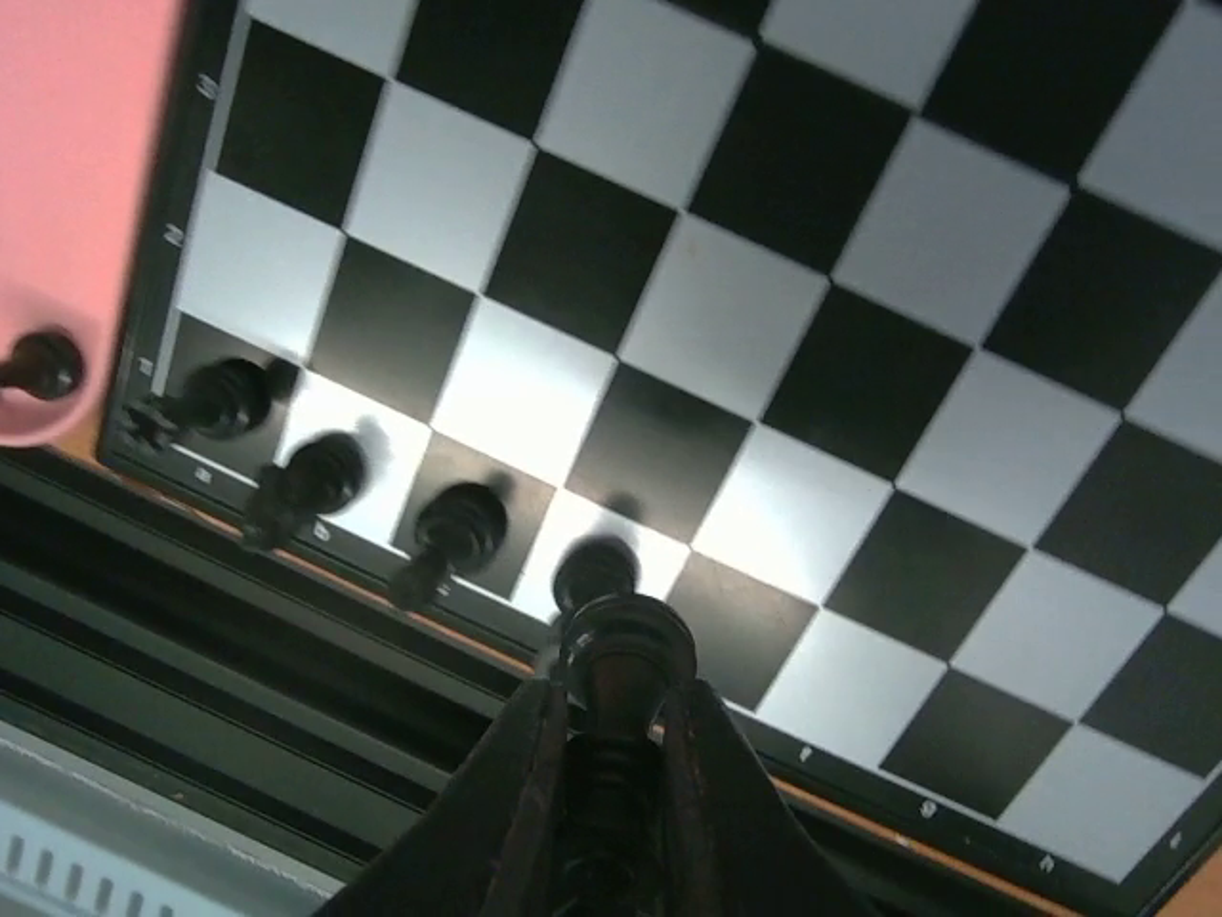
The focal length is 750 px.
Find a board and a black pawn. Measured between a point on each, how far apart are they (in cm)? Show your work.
Board: at (816, 300), depth ~ 14.6 cm
Black pawn: at (464, 524), depth ~ 16.1 cm
Offset across the image ~ 8.5 cm
Depth offset = 16.1 - 14.6 = 1.5 cm
Distance = sqrt(offset across the image**2 + depth offset**2) = sqrt(8.5**2 + 1.5**2) = 8.6 cm
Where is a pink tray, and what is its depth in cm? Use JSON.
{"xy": [83, 65], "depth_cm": 16.6}
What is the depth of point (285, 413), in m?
0.170
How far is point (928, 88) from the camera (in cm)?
13.3
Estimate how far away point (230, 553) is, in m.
0.207
